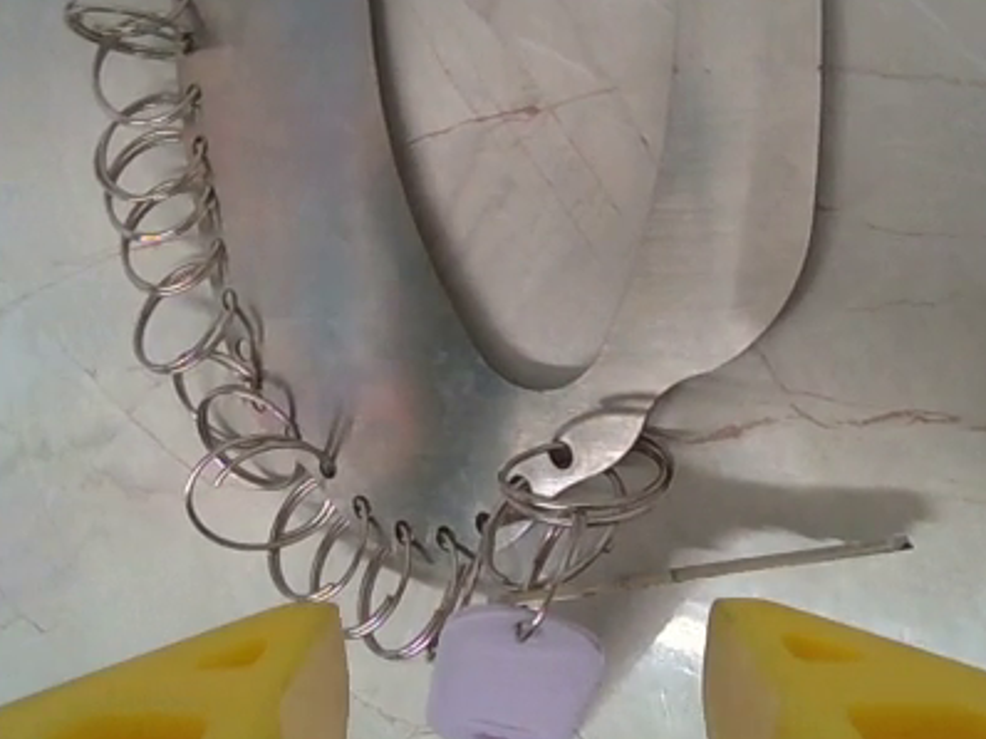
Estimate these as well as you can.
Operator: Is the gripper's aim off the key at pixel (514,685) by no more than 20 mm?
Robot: No.
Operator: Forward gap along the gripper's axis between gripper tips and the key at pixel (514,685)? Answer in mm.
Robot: Roughly 30 mm.
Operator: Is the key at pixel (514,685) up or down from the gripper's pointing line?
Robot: Down.
